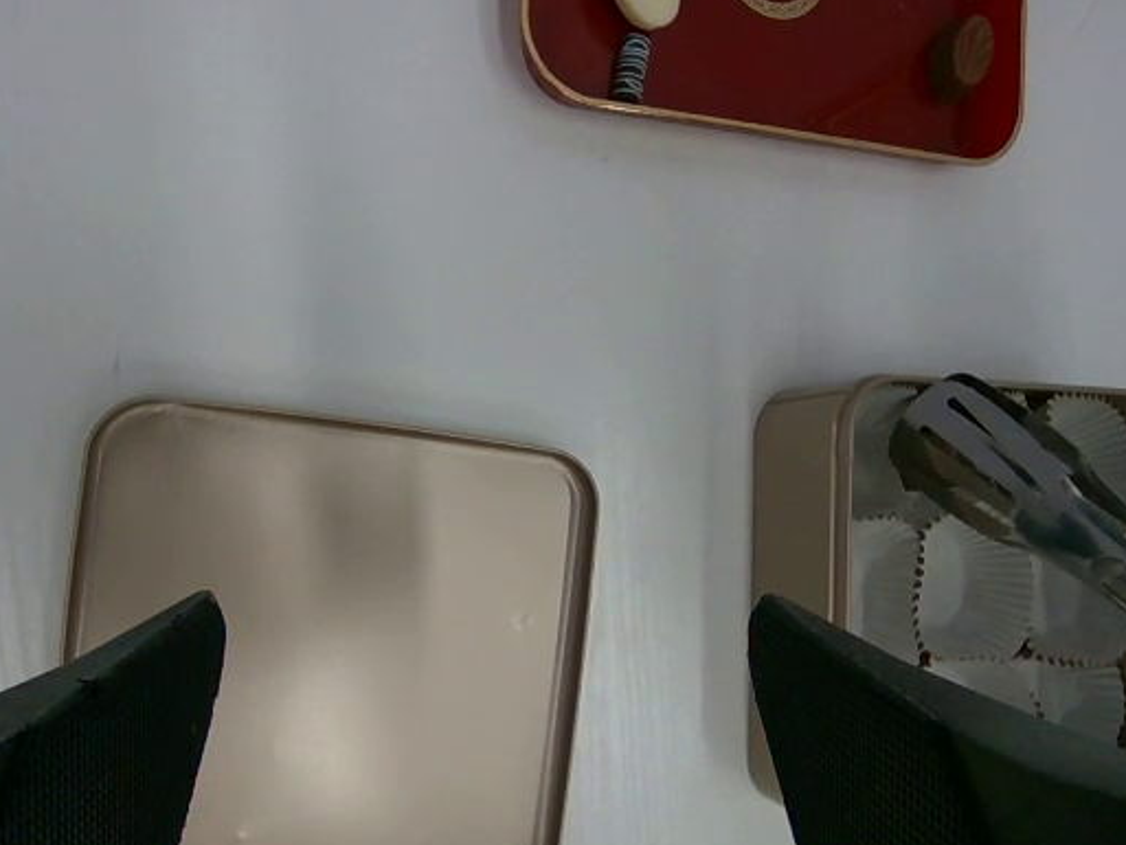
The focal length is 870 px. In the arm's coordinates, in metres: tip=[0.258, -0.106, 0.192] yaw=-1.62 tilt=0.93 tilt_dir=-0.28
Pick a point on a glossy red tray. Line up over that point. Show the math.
Glossy red tray: pixel (832, 75)
Going straight down, the gripper lands at: (347, 570)
Gap right in the image: about 0.208 m
Gap up in the image: about 0.214 m
Image right, in the arm's axes = (cos(yaw), sin(yaw)) = (cos(-1.62), sin(-1.62)) = (-0.049, -0.999)
Image up, in the arm's axes = (-sin(yaw), cos(yaw)) = (0.999, -0.049)
Move = gap right * image right + gap up * image up = 0.208 * (-0.049, -0.999) + 0.214 * (0.999, -0.049) = (0.204, -0.218) m
Goal = tip + move = (0.258, -0.106) + (0.204, -0.218) = (0.462, -0.324) m
Distance to move = sqrt(0.204^2 + (-0.218)^2) = 0.299 m
Already lined up (within 0.02 m)? 0.299 >= 0.02, so no
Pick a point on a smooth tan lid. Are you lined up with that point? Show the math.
Smooth tan lid: pixel (398, 576)
Going straight down, the gripper lands at: (347, 570)
Gap right in the image: about 0.019 m
Gap up in the image: about -0.003 m
Image right, in the arm's axes = (cos(yaw), sin(yaw)) = (cos(-1.62), sin(-1.62)) = (-0.049, -0.999)
Image up, in the arm's axes = (-sin(yaw), cos(yaw)) = (0.999, -0.049)
Move = gap right * image right + gap up * image up = 0.019 * (-0.049, -0.999) + (-0.003) * (0.999, -0.049) = (-0.004, -0.019) m
Goal = tip + move = (0.258, -0.106) + (-0.004, -0.019) = (0.254, -0.125) m
Distance to move = sqrt((-0.004)^2 + (-0.019)^2) = 0.019 m
Lined up (within 0.02 m)? 0.019 < 0.02, so yes
